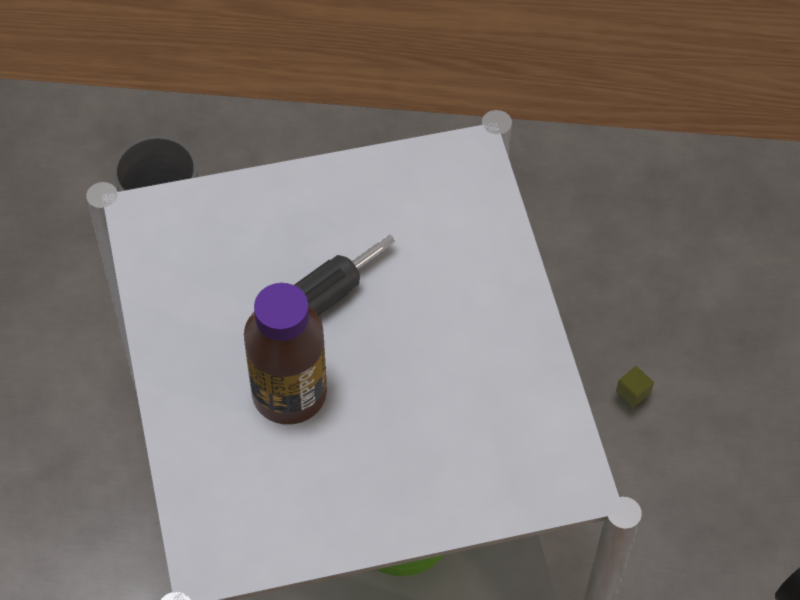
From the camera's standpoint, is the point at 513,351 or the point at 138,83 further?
the point at 138,83

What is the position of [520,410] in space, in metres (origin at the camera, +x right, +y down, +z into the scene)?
(0.072, 0.066, 1.054)

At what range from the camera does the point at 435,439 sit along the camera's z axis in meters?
1.044

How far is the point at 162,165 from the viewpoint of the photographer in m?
1.398

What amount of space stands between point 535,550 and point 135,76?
1.498 metres

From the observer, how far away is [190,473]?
3.381 feet

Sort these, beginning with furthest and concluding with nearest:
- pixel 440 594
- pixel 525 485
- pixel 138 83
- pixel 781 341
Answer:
pixel 138 83, pixel 781 341, pixel 440 594, pixel 525 485

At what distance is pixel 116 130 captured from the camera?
1507 millimetres

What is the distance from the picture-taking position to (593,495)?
1.026 metres

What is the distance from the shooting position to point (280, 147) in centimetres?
149.9

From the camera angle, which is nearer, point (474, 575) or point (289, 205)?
point (289, 205)

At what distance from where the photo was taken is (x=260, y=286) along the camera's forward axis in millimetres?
1098

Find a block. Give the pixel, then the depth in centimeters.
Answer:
[634,386], 136.0 centimeters

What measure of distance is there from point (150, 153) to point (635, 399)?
0.425 meters

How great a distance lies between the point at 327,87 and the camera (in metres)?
2.611

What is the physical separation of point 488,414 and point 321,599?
0.970ft

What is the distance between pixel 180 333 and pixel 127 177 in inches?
13.17

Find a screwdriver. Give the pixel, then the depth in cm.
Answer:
(337, 277), 107.4 cm

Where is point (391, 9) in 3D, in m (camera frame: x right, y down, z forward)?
(-0.013, -0.444, 2.690)
